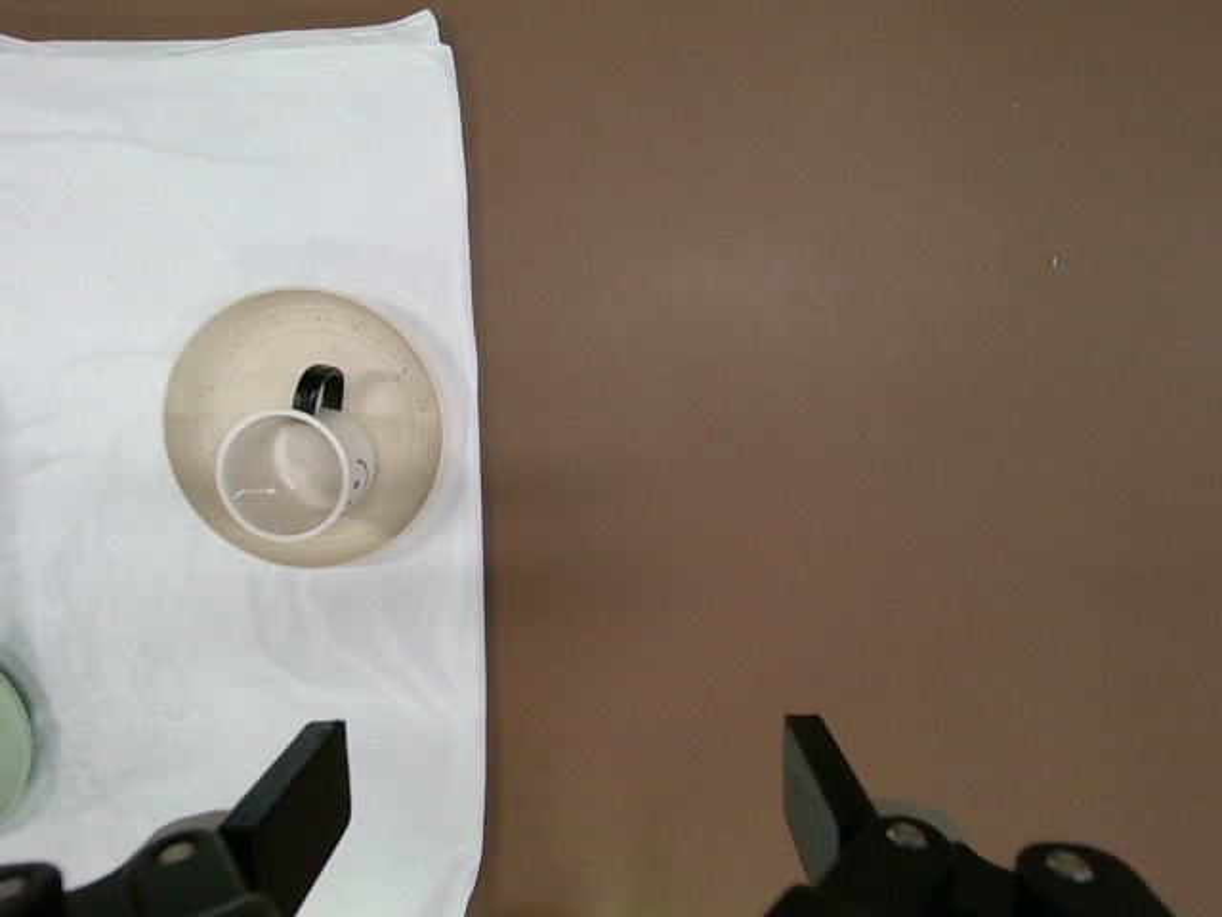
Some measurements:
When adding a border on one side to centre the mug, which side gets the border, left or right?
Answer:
Left.
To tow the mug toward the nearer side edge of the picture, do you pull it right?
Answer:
No.
